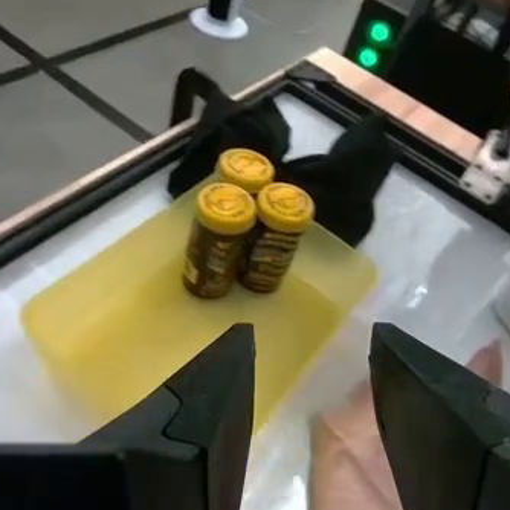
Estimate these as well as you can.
Right or left: which way to slide the gripper toward the yellow-lidded spice jar at <226, 203>? Left.
How much reach is still needed along the approach axis to get level with the yellow-lidded spice jar at <226, 203>, in centimetres? No need to be exact. 30 cm.
Question for the scene: gripper goes 8.2 cm ahead in its facing direction — is the pink cloth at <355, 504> still beyond it? Write 1 for yes and 0 for no. 1
wrist view, how much up or down to line the jaws with the pink cloth, in centimetres? No need to be exact. 24 cm down.
By how much, and which way, is the pink cloth off to the side of the gripper, in centimetres? No need to be exact. 5 cm to the right.
How far should the hand move laterally to line up with the yellow tray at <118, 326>, in centimetres? No need to be exact. 15 cm to the left.
